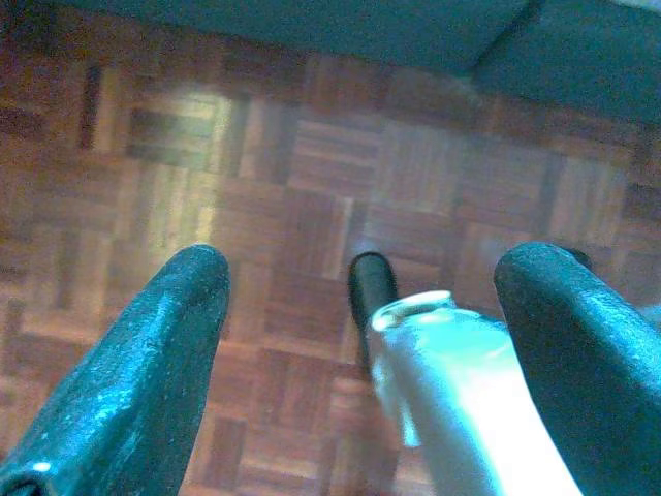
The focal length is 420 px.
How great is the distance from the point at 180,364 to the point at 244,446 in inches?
27.03

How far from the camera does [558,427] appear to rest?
8.0 centimetres

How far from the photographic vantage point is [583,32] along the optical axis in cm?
41.8

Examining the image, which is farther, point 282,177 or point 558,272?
point 282,177

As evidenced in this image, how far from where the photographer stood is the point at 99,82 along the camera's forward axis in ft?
2.065

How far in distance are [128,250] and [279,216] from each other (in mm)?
241

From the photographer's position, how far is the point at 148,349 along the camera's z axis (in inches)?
2.43

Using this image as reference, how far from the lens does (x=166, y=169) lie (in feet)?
2.104

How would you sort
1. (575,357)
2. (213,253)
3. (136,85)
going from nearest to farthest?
(575,357) < (213,253) < (136,85)

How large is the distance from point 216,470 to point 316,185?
0.487 m

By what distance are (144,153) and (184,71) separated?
137 millimetres

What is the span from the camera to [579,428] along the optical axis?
73 mm

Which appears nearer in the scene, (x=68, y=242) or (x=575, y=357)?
(x=575, y=357)

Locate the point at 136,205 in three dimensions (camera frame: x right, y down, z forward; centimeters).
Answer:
(-30.3, -6.4, 64.6)

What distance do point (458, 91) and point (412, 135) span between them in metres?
0.093

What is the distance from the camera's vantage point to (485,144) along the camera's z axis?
2.073 ft

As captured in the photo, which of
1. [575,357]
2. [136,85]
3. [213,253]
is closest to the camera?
[575,357]

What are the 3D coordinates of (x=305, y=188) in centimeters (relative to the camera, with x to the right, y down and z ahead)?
(-4.4, -8.9, 64.0)

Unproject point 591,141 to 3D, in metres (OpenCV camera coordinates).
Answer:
(0.388, -0.160, 0.632)

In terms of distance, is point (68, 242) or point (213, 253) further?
point (68, 242)

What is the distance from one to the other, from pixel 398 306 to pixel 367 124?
338 mm

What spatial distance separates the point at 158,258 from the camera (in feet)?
2.145

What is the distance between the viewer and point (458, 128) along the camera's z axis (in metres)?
0.629
